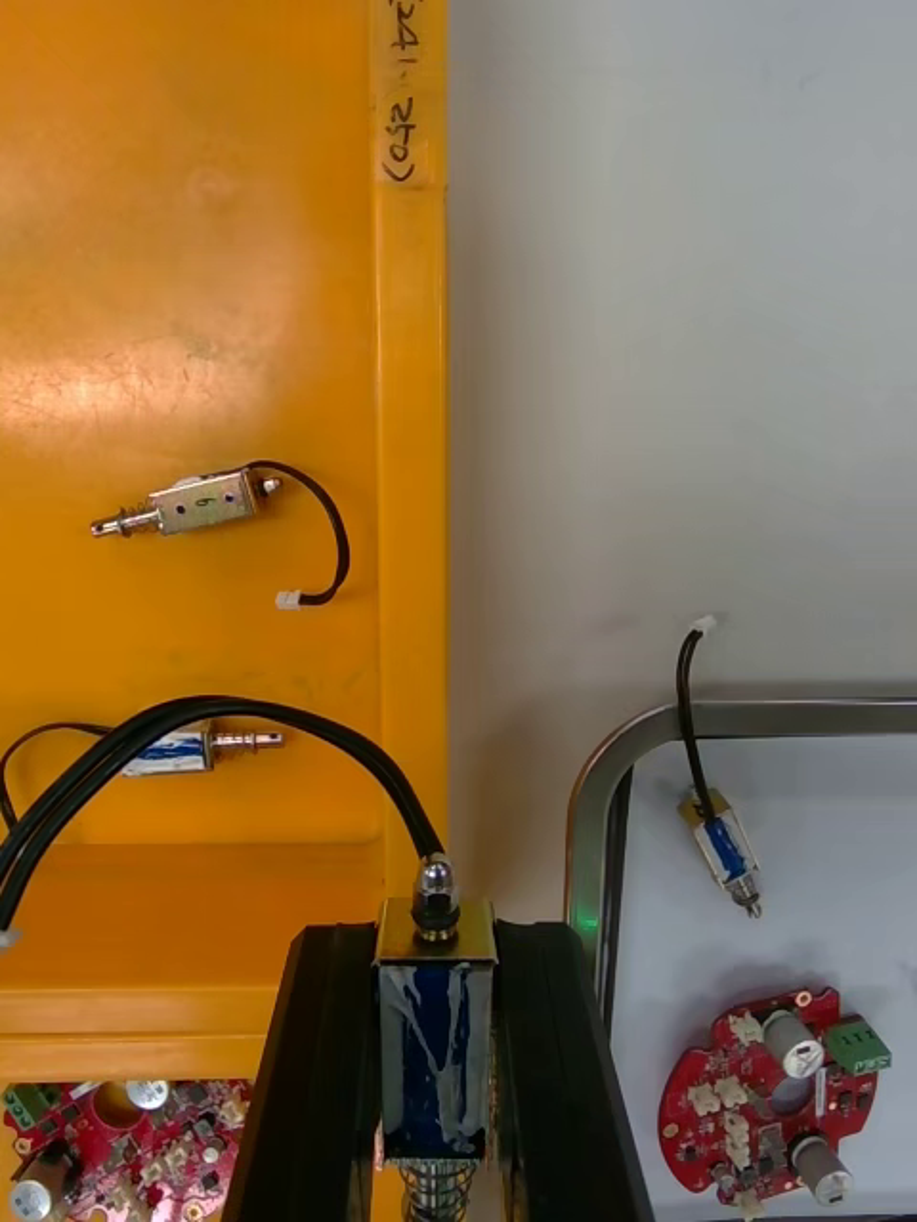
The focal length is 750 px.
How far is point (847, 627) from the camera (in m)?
0.254
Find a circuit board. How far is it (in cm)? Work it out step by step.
Pixel: (734, 1114)
Endpoints: (675, 1177), (852, 1016)
Size in the image = √((852 - 675)² + (1177 - 1016)²) = 239 px
Actual size ≈ 9.0 cm
Depth = focal length · actual size / size in the image = 750 · 9.0 / 239 = 28.2 cm
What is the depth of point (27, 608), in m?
0.245
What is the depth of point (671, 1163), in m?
0.278
